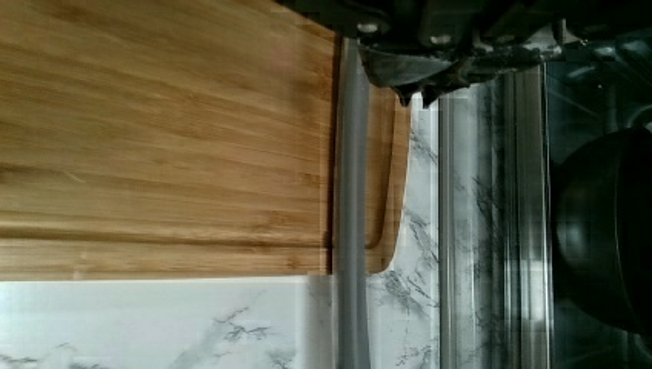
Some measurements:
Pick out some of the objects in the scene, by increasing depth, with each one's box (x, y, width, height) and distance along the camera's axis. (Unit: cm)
- wooden cutting board: [0, 0, 409, 280], 20.0 cm
- black pot: [552, 128, 100, 207], 34.2 cm

